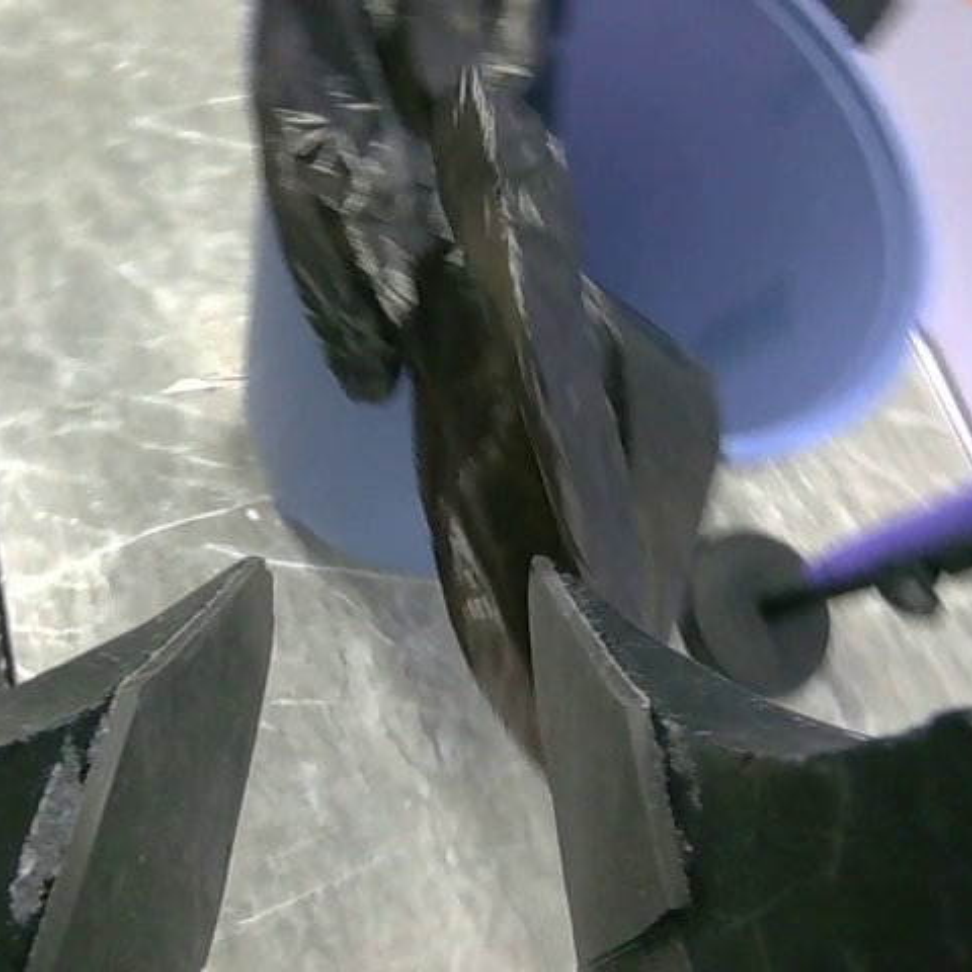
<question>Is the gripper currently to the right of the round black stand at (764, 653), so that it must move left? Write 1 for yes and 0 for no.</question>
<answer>0</answer>
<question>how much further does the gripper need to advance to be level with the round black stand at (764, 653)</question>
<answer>Roughly 16.0 cm.</answer>
